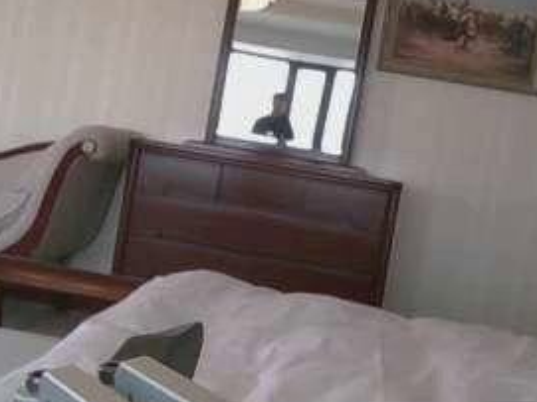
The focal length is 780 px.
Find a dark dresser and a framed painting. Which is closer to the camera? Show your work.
Dark dresser: pixel (282, 222), depth ≈ 322.8 cm
Framed painting: pixel (466, 18), depth ≈ 368.2 cm
Compare the depths: 322.8 < 368.2
Closer to the camera: dark dresser
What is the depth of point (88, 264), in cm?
342.8
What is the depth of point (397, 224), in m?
3.694
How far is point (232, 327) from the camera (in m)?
1.387
